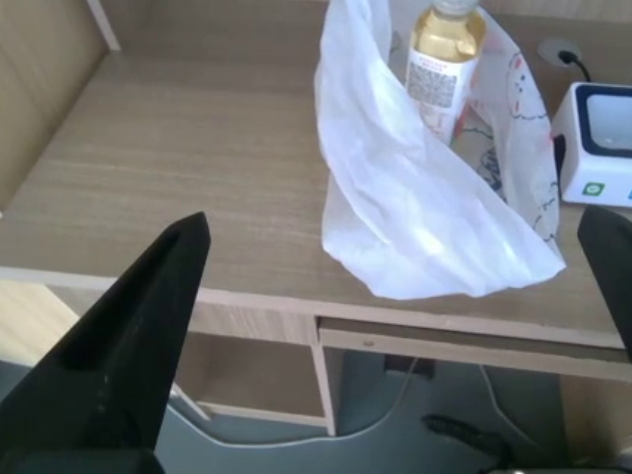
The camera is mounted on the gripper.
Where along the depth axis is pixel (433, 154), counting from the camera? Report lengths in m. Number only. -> 0.401
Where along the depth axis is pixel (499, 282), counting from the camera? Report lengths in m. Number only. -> 0.390
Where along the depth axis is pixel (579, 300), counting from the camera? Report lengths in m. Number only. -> 0.423
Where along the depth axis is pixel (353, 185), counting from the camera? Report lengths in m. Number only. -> 0.413
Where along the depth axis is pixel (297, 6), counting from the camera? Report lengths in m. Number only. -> 0.699
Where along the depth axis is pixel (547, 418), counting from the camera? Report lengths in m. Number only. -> 1.027
